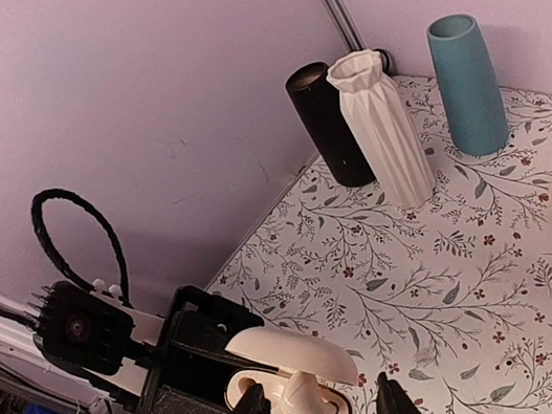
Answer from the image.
> I need the teal vase at (461, 61) at the ribbed white vase at (375, 115). Do I move it left or right in the picture?
Left.
> If the gripper has to get away from the ribbed white vase at (375, 115), which way should it move vertically in the image, down or up?
Down.
